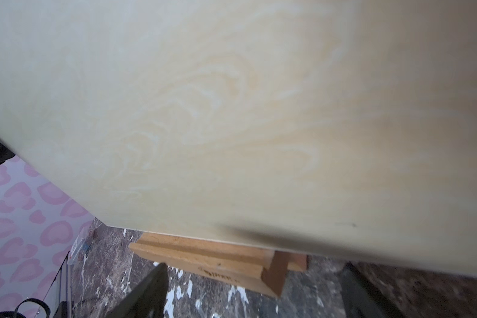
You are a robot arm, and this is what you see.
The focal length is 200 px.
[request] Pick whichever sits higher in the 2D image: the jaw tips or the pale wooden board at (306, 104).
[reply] the pale wooden board at (306, 104)
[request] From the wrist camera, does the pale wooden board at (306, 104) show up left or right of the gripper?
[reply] right
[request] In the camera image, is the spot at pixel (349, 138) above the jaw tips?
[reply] yes
